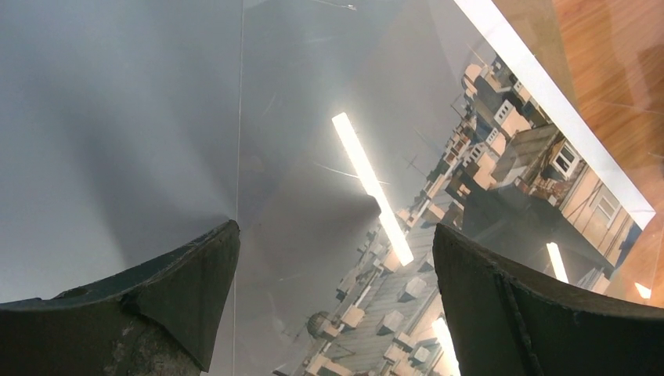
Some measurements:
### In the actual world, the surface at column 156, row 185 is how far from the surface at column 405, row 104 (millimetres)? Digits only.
121

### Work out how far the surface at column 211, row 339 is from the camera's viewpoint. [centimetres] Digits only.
11.7

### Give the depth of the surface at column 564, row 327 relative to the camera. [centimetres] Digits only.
6.5

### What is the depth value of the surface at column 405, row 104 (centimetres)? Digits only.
17.1

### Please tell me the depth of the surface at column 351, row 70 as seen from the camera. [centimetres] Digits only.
16.0

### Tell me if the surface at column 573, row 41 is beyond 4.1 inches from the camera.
Yes

